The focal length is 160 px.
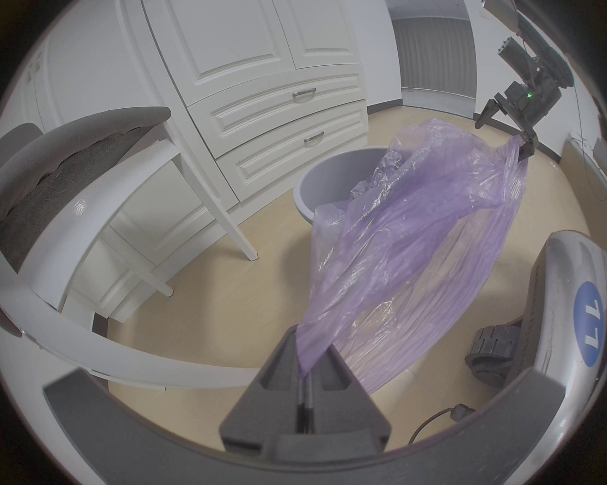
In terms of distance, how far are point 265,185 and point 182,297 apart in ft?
1.692

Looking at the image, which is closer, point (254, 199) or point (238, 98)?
point (238, 98)

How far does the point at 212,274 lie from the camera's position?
507 millimetres

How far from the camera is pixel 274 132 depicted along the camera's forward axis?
0.515m

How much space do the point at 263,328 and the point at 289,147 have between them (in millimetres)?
623

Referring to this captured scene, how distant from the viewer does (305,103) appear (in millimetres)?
505

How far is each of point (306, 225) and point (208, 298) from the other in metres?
0.391

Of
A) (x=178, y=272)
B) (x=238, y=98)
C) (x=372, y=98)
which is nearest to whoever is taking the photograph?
(x=238, y=98)

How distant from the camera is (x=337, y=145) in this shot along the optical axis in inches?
28.06

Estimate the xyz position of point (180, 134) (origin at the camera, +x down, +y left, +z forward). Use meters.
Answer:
(-0.313, 0.353, 0.347)

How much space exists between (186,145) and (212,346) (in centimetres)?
56.9

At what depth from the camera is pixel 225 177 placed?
19.85 inches

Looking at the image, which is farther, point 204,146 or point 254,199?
point 254,199

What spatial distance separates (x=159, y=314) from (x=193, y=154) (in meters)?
0.568

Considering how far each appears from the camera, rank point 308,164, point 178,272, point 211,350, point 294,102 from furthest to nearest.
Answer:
point 308,164 > point 178,272 > point 294,102 > point 211,350

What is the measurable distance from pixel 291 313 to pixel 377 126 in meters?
1.412

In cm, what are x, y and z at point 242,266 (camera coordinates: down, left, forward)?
(7.3, 19.2, 49.7)

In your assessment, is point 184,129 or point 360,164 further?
point 184,129

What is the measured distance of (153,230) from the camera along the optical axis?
42.7 centimetres

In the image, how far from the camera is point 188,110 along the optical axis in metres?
0.322

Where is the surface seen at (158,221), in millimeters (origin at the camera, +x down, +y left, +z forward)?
(-72, 476, 426)

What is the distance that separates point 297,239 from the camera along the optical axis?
509 millimetres

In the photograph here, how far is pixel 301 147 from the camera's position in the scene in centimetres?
61.7
